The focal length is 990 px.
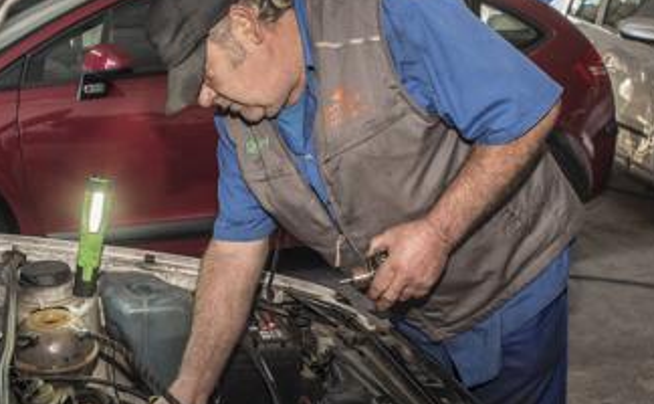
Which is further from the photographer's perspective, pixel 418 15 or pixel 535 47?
pixel 535 47

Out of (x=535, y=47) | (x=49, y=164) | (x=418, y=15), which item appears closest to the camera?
(x=418, y=15)

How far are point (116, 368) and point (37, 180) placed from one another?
210cm

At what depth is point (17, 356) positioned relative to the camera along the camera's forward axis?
190 cm

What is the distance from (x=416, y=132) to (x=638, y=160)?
4272 mm

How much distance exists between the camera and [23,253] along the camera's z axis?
2.37m

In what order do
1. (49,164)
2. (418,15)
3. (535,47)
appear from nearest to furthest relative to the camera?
(418,15), (49,164), (535,47)

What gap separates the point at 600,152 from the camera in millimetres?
4973

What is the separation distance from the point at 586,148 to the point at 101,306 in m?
3.27

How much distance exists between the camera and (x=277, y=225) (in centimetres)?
220

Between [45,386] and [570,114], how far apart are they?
349cm

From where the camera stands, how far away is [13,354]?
1.84 metres

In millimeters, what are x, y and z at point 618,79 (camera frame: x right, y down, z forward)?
(1764, -743, 6097)

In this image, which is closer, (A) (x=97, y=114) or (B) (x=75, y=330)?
(B) (x=75, y=330)

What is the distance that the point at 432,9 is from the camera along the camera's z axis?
1898 mm

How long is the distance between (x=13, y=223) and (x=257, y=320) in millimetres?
2232

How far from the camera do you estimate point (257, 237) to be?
214cm

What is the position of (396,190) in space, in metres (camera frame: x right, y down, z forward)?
(0.14, -0.02, 2.02)

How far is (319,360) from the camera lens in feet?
6.93

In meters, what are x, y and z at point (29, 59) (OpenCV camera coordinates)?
(-1.24, -0.59, 4.04)

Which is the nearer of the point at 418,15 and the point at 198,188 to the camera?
the point at 418,15

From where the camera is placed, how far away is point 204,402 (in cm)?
195

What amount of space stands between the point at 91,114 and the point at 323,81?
7.56 feet
